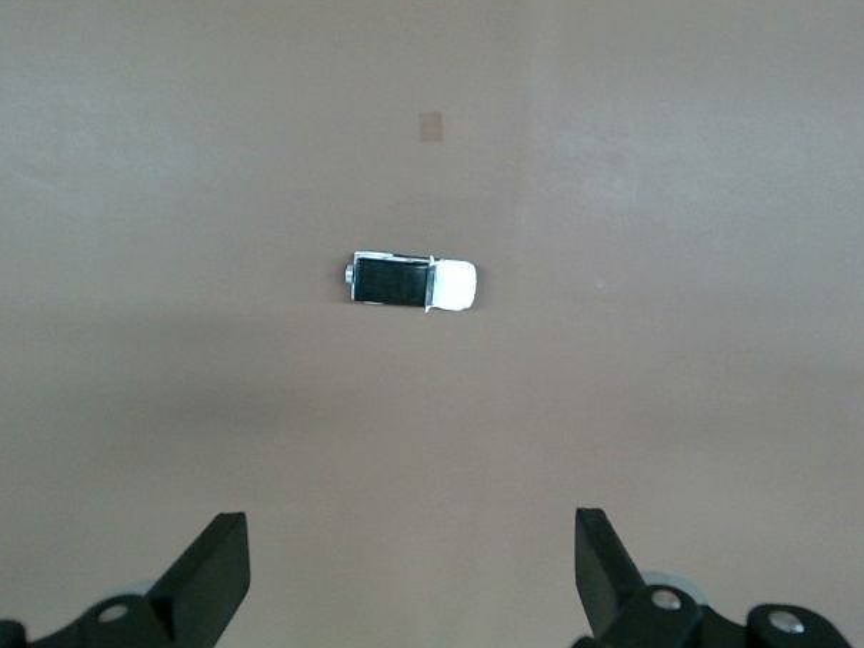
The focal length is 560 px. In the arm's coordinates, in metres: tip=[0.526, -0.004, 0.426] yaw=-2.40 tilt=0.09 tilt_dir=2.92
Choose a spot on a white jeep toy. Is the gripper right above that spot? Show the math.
White jeep toy: pixel (412, 283)
Where the gripper would land: (419, 304)
Gap right in the image ≈ -0.007 m
Gap up in the image ≈ 0.028 m
Image right, in the arm's axes = (cos(yaw), sin(yaw)) = (cos(-2.40), sin(-2.40)) = (-0.737, -0.675)
Image up, in the arm's axes = (-sin(yaw), cos(yaw)) = (0.675, -0.737)
Move = gap right × image right + gap up × image up = -0.007 × (-0.737, -0.675) + 0.028 × (0.675, -0.737) = (0.024, -0.016) m
New position = tip + move = (0.526, -0.004) + (0.024, -0.016) = (0.550, -0.020) m
Distance to move = √(0.024² + (-0.016)²) = 0.029 m
Lined up (within 0.02 m)? 0.029 ≥ 0.02, so no
